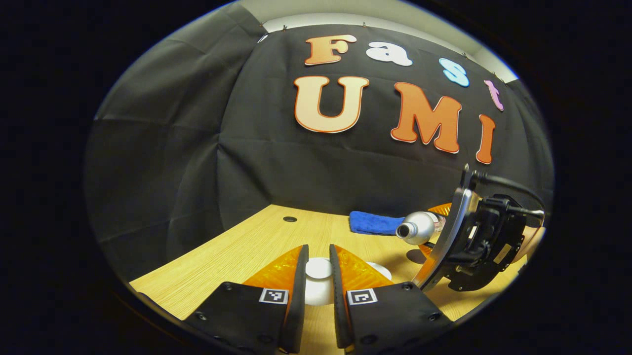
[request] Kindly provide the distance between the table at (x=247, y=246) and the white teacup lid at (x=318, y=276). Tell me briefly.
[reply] approx 32.7 cm
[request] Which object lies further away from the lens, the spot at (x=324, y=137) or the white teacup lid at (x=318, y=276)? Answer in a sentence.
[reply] The spot at (x=324, y=137) lies farther out.
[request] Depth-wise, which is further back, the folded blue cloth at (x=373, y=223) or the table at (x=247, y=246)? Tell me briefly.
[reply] The folded blue cloth, I'd say.
